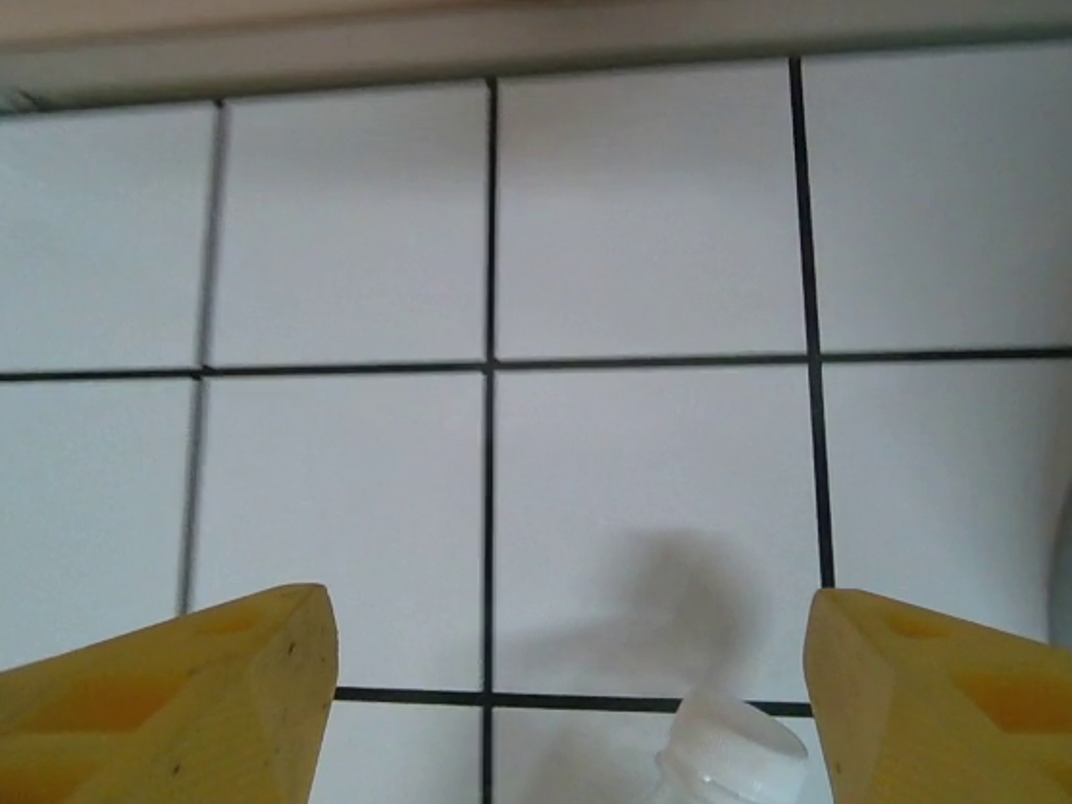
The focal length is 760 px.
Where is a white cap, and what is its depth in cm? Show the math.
Location: (726, 745)
Edge pixels: (672, 727), (806, 772)
Apparent size = sqrt((806 - 672)^2 + (772 - 727)^2) = 141 px
True size: about 3.2 cm
Depth = focal length * true size / apparent size = 760 * 3.2 / 141 = 17.2 cm
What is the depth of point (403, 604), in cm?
23.4
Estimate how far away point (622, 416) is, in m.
0.234
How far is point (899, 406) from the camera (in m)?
0.224
